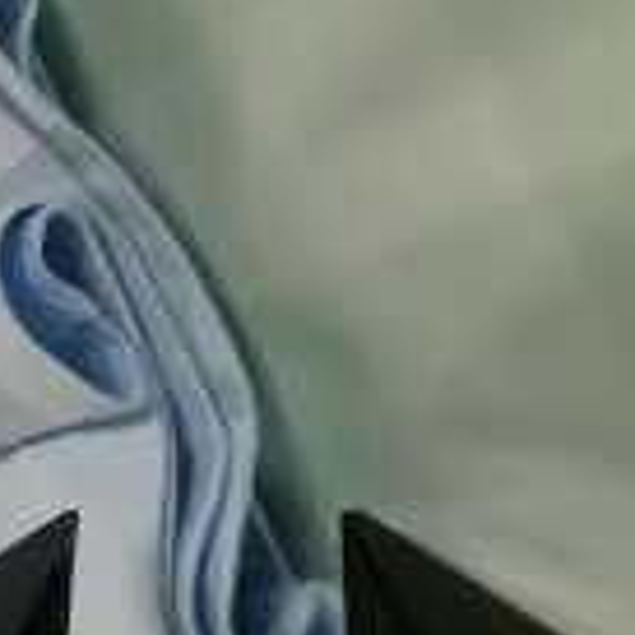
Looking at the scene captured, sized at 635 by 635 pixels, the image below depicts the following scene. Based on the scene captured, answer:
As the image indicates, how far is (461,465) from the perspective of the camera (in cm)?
18.6

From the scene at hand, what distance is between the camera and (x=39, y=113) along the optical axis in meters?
0.20

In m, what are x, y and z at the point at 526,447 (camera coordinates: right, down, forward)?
(0.034, 0.021, 0.178)

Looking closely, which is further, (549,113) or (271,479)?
(271,479)

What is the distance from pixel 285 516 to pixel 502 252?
8.0 centimetres

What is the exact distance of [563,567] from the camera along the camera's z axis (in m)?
0.18

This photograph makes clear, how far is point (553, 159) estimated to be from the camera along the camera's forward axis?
15.6cm

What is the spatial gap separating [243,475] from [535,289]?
72mm

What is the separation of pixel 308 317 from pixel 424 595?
0.06 m

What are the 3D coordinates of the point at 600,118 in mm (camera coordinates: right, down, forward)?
(38, -27, 150)

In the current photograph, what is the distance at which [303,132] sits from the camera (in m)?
0.18

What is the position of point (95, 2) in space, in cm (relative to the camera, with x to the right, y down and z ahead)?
(-4.1, -5.8, 19.3)

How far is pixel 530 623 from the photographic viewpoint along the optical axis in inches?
5.89

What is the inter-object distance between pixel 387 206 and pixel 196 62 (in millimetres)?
43

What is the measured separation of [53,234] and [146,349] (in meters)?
0.03

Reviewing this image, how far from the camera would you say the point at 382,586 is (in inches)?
6.64

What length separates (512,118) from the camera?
157 mm

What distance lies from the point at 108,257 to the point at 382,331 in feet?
0.19

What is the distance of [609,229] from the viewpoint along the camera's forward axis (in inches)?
6.11
